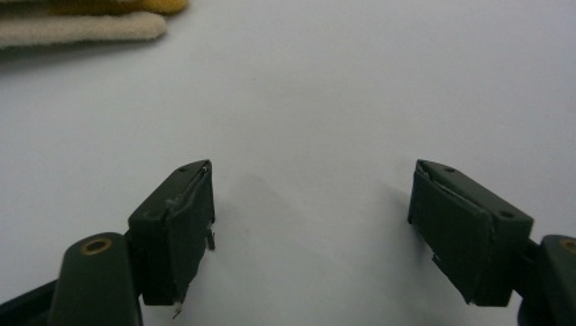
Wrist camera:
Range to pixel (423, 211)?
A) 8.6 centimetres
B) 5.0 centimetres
A
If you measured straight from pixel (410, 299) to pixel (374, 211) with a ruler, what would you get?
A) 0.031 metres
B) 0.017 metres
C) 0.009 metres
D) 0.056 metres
A
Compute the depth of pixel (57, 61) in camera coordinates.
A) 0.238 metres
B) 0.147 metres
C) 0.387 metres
B
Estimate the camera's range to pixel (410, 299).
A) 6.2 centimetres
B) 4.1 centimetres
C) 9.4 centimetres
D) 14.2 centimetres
C
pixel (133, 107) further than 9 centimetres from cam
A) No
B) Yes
B
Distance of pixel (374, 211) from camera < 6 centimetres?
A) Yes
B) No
B
